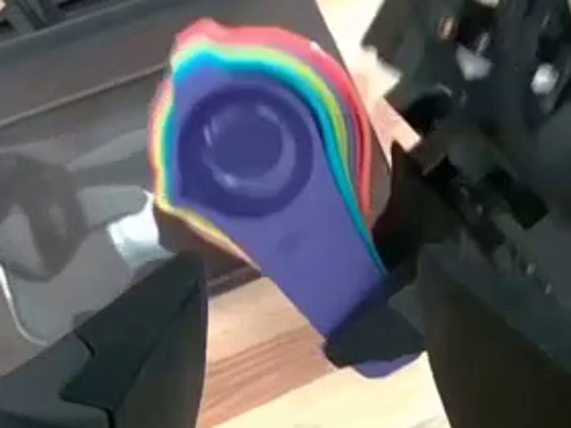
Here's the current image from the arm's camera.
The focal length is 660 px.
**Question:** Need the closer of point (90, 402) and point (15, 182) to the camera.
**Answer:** Point (90, 402).

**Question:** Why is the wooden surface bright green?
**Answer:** The wooden surface isn't green; it is light brown.

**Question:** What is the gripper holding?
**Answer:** a stack of colourful measuring cups

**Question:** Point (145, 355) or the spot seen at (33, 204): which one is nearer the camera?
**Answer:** Point (145, 355).

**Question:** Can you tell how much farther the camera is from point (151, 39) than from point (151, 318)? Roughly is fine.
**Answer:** 253 millimeters.

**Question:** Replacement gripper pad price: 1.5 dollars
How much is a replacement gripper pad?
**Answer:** A replacement gripper pad costs 1.5 dollars.

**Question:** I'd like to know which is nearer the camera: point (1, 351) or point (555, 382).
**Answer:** Point (555, 382).

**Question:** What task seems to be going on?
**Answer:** picking up or placing nested measuring cups

